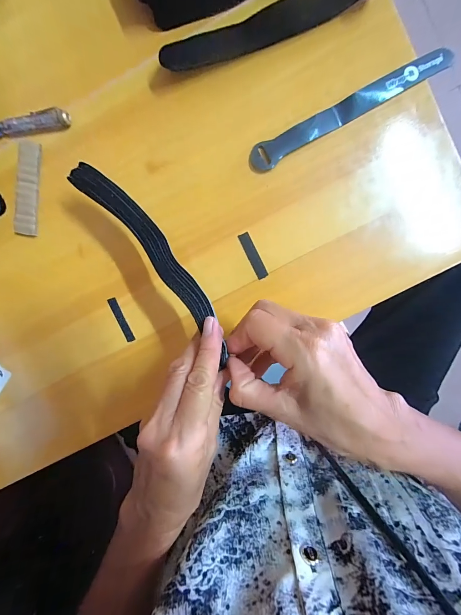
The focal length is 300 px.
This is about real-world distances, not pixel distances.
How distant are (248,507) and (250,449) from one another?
0.180 ft

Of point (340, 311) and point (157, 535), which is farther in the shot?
point (340, 311)

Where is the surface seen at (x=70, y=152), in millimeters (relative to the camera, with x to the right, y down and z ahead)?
(-152, -148, 283)

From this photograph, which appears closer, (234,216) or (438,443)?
(438,443)

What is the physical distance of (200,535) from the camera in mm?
216

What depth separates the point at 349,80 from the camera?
0.27 m

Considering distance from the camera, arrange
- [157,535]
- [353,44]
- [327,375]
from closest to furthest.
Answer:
1. [327,375]
2. [157,535]
3. [353,44]

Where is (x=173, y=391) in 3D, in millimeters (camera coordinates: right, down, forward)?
(-38, 56, 197)

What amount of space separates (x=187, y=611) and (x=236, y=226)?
0.934 feet

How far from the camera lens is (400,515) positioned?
0.694 feet

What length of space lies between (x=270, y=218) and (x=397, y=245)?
125 millimetres

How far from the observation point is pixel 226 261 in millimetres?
292

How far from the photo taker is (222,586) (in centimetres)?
19.2

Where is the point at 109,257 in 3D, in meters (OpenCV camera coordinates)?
(-0.121, -0.050, 0.297)

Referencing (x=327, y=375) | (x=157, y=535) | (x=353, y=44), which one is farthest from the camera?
(x=353, y=44)

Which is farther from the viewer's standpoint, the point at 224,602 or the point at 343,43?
the point at 343,43

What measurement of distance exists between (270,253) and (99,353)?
0.20 metres

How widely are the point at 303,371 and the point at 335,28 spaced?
311mm

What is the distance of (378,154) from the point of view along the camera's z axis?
10.83 inches

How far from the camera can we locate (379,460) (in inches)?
7.39

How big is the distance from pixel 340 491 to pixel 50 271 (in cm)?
32.8

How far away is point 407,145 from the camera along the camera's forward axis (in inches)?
10.65

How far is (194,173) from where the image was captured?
0.940 feet
